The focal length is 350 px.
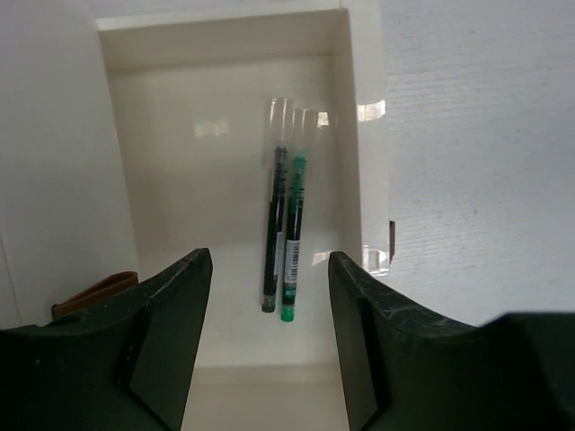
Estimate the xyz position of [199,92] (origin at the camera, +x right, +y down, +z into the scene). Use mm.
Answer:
(-54, -83, 233)

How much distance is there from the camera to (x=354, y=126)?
16.8 cm

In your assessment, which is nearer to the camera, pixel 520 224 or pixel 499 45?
pixel 499 45

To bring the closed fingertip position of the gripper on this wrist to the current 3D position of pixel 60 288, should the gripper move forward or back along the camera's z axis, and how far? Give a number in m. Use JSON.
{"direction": "back", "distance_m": 0.030}

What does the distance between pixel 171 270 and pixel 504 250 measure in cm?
23.1

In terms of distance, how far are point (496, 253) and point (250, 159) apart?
0.184m

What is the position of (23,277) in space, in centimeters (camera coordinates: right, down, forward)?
(-7.7, 1.7, 10.5)

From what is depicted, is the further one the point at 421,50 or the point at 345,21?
the point at 421,50

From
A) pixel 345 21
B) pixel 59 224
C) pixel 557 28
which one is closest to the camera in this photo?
pixel 59 224

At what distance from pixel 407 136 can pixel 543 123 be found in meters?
0.087

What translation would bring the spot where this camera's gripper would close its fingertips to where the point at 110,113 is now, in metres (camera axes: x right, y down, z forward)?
(-0.075, -0.066, 0.016)

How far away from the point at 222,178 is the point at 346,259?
13.7 cm

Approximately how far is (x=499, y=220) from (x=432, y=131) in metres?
0.078

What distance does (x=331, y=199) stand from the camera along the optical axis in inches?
9.53

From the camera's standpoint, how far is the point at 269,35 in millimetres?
184

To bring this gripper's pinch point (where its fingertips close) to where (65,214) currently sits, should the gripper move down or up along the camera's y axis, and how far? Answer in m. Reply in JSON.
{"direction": "up", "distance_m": 0.018}

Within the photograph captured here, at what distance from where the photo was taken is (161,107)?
23.5 centimetres

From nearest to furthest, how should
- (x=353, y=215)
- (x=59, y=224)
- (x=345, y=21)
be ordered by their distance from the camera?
(x=59, y=224) → (x=345, y=21) → (x=353, y=215)

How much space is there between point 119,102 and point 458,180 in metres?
0.234

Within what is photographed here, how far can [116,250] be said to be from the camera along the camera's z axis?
156 mm

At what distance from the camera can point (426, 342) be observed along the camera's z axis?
0.048m

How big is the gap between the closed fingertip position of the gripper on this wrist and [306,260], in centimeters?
10.7

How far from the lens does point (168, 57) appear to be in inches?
8.35

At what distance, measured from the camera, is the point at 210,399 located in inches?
9.89

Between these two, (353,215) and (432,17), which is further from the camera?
(432,17)

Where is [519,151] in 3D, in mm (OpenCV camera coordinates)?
(158, -45, 231)

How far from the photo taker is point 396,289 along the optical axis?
0.254 meters
